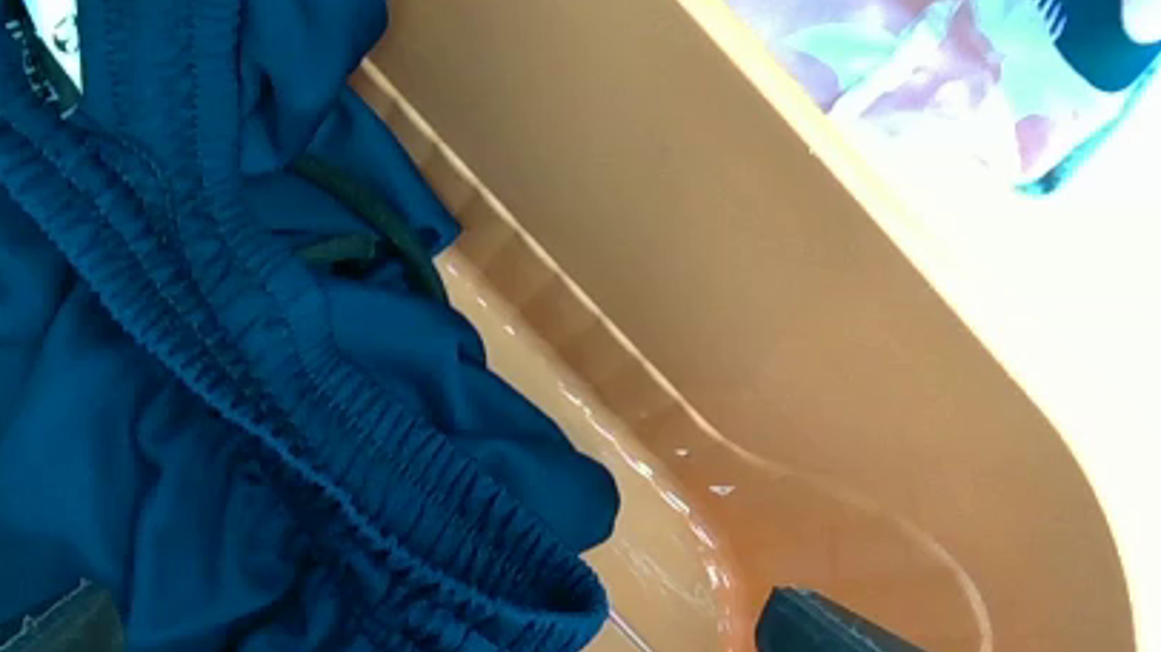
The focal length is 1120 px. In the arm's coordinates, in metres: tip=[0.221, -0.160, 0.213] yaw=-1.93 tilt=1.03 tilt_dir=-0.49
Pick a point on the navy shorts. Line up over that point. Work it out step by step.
Navy shorts: at (115, 436)
Where the gripper would land: (342, 624)
Offset right in the image ≈ -0.052 m
Offset up in the image ≈ 0.041 m
Image right, in the arm's axes = (cos(yaw), sin(yaw)) = (cos(-1.93), sin(-1.93)) = (-0.352, -0.936)
Image up, in the arm's axes = (-sin(yaw), cos(yaw)) = (0.936, -0.352)
Move = offset right * image right + offset up * image up = -0.052 * (-0.352, -0.936) + 0.041 * (0.936, -0.352) = (0.057, 0.034) m
Goal = tip + move = (0.221, -0.160) + (0.057, 0.034) = (0.278, -0.126) m
Length of the move = sqrt(0.057^2 + 0.034^2) = 0.066 m
Lined up before moving (within 0.02 m)? 0.066 >= 0.02, so no
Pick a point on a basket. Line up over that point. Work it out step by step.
Basket: at (827, 324)
Where the gripper would land: (342, 624)
Offset right in the image ≈ 0.102 m
Offset up in the image ≈ 0.068 m
Image right, in the arm's axes = (cos(yaw), sin(yaw)) = (cos(-1.93), sin(-1.93)) = (-0.352, -0.936)
Image up, in the arm's axes = (-sin(yaw), cos(yaw)) = (0.936, -0.352)
Move = offset right * image right + offset up * image up = 0.102 * (-0.352, -0.936) + 0.068 * (0.936, -0.352) = (0.028, -0.119) m
Goal = tip + move = (0.221, -0.160) + (0.028, -0.119) = (0.249, -0.279) m
Length of the move = sqrt(0.028^2 + (-0.119)^2) = 0.122 m
Lined up before moving (within 0.02 m)? 0.122 >= 0.02, so no
